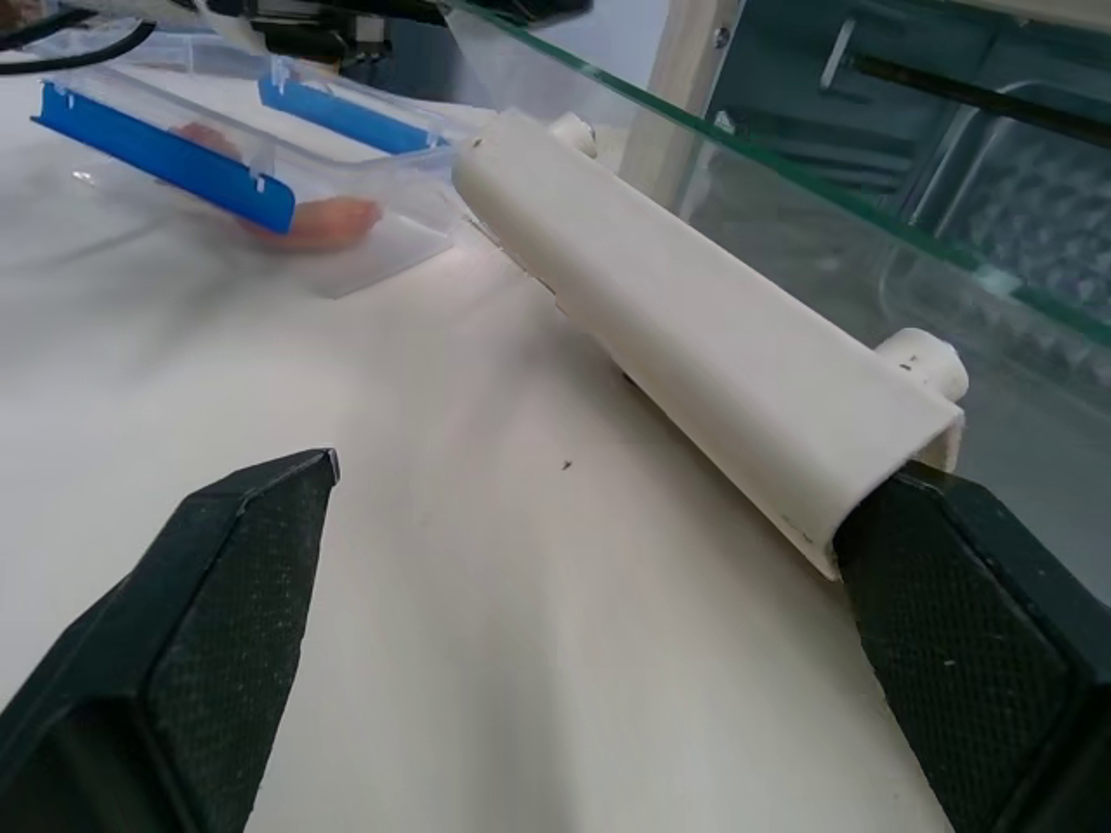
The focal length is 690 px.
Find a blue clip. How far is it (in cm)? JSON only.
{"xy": [202, 172], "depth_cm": 29.0}
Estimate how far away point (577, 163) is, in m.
0.142
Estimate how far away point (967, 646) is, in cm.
6.6
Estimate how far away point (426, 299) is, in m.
0.339
